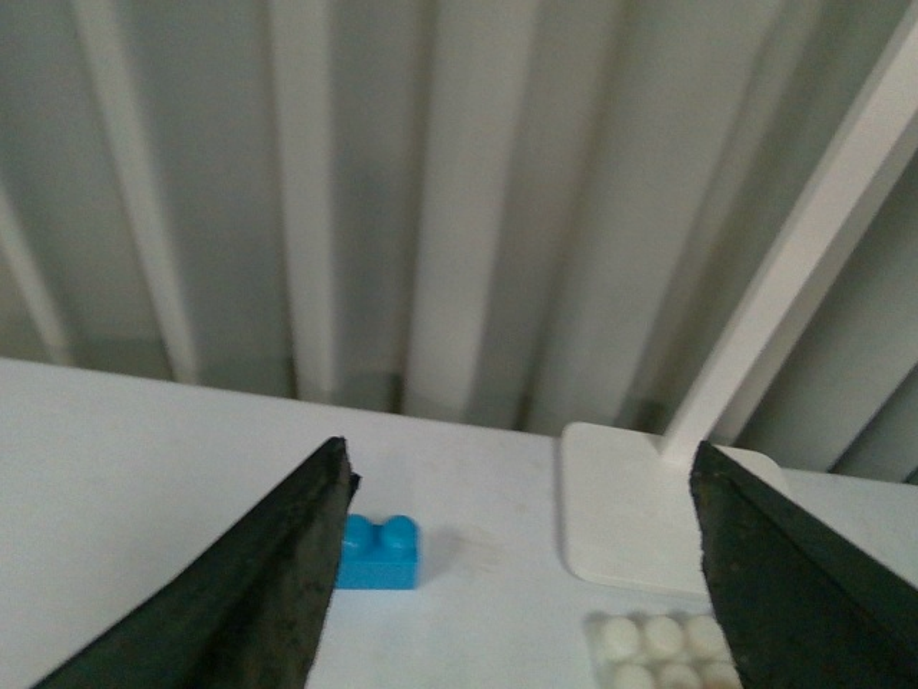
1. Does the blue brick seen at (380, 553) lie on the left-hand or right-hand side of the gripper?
left
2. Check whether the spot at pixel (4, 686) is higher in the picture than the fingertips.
No.
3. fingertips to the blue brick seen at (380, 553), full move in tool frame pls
Left 6.5 centimeters, down 26.0 centimeters, forward 20.2 centimeters.
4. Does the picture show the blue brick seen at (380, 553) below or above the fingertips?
Below.
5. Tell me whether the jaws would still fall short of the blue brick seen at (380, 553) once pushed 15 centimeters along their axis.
Yes.
